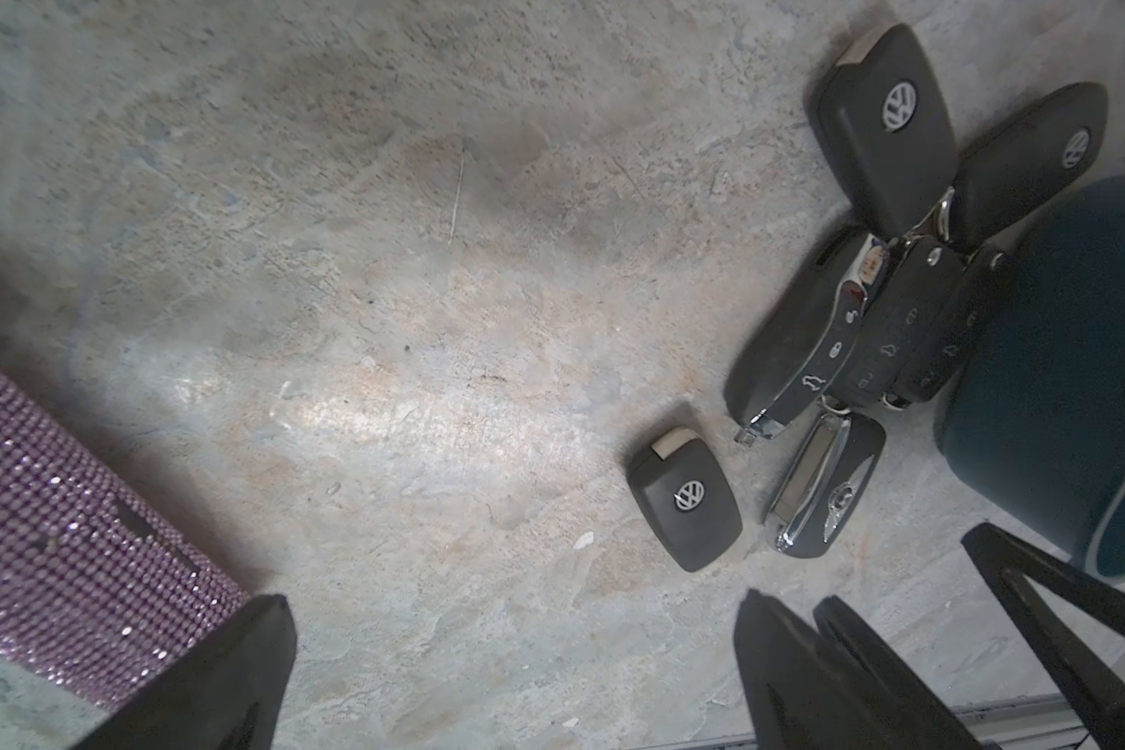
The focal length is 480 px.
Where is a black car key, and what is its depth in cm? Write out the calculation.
Location: (791, 359)
Endpoints: (772, 314), (842, 363)
Span in the image = sqrt((842 - 772)**2 + (363 - 314)**2) = 85 px
Real span ~ 2.9 cm
Distance from the camera = focal length * real span / span in the image = 480 * 2.9 / 85 = 16.4 cm
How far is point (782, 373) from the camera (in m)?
0.170
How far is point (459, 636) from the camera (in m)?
0.192
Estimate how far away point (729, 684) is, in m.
0.269
